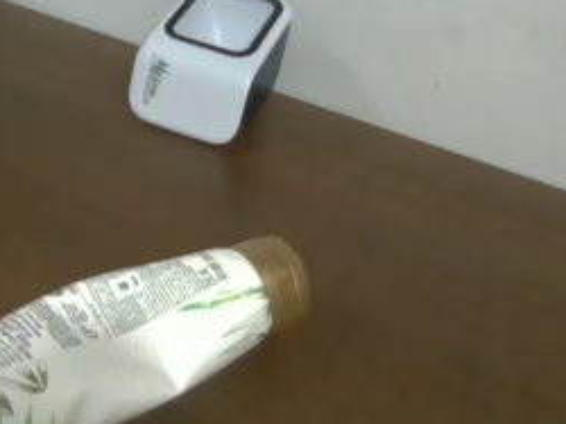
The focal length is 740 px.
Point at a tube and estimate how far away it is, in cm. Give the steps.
Location: (127, 336)
Edge pixels: (77, 284), (132, 416)
Size in the image = √((132 - 77)² + (416 - 284)²) = 143 px
Actual size ≈ 6.0 cm
Depth = focal length × actual size / size in the image = 740 × 6.0 / 143 = 31.0 cm
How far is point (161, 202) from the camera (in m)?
0.469
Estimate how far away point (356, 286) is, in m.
0.433
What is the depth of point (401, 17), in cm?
60.7
